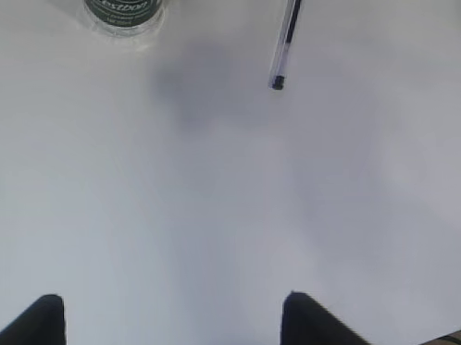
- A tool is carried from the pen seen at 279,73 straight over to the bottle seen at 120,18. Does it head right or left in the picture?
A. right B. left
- B
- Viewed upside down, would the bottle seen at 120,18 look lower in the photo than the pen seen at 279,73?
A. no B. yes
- B
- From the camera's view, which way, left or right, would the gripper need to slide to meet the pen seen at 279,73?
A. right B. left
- A
